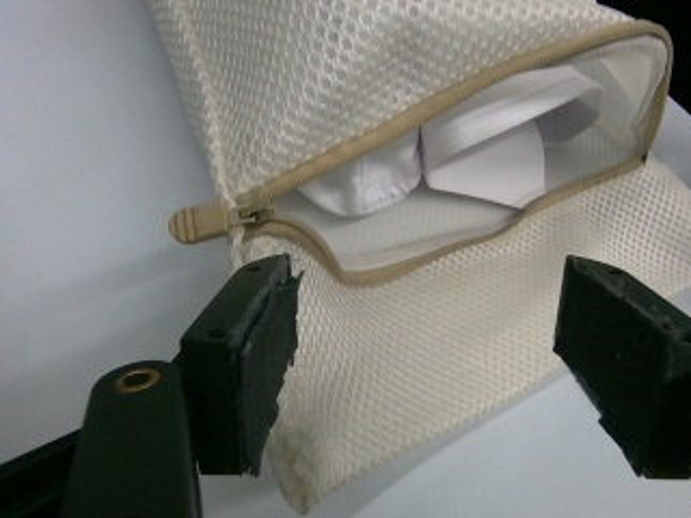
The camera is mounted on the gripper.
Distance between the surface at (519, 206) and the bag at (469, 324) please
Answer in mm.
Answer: Around 86 mm.
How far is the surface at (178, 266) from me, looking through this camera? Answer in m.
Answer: 0.187 m, roughly.
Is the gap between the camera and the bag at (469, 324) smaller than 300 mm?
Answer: Yes.
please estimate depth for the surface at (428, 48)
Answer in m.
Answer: Maybe 0.139 m.
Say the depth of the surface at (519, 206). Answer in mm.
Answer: I'd estimate 252 mm.
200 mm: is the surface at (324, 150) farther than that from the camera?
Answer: No.
